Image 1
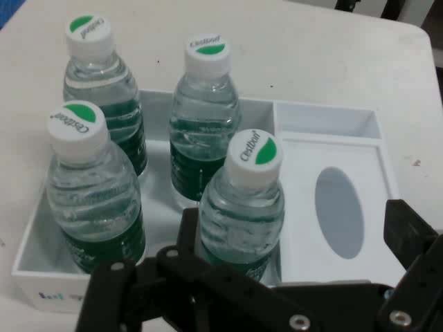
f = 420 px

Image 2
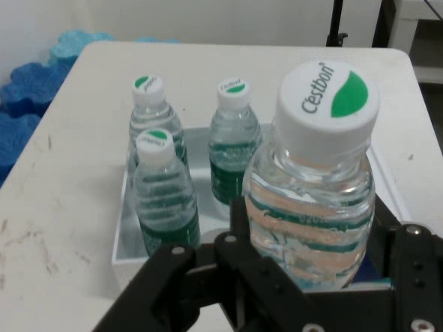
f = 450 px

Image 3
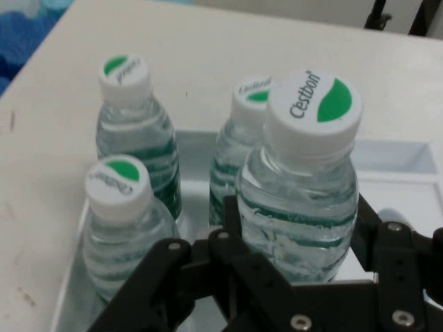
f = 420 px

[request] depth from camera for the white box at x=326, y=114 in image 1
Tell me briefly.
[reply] Roughly 42.7cm from the viewpoint.
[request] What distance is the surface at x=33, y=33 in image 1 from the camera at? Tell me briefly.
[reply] Roughly 57.2cm.
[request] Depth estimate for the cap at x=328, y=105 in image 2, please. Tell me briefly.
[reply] Estimated at 14.4cm.
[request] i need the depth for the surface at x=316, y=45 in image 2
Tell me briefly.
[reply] 126.4cm or so.
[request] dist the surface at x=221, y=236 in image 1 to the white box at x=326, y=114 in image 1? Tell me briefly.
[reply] Around 21.4cm, point to point.
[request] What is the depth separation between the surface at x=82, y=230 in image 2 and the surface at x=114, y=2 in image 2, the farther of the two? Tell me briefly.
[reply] Close to 61.7cm.
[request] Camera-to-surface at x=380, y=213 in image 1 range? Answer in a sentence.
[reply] The camera is 35.3cm from the surface at x=380, y=213 in image 1.
